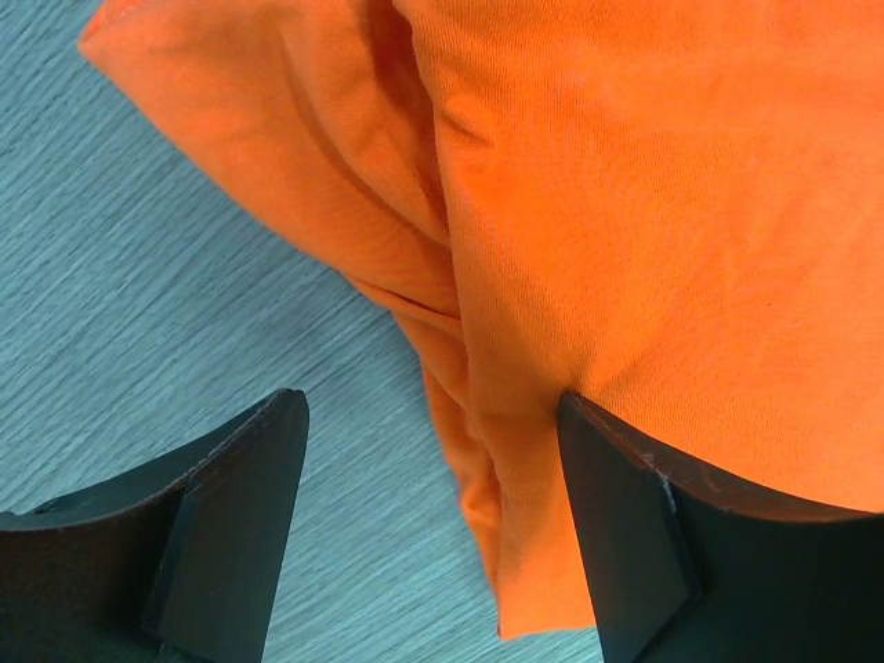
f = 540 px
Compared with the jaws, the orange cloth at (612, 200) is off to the right.
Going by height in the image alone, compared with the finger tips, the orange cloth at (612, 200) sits higher.
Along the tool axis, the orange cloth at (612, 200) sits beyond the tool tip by 25 mm.
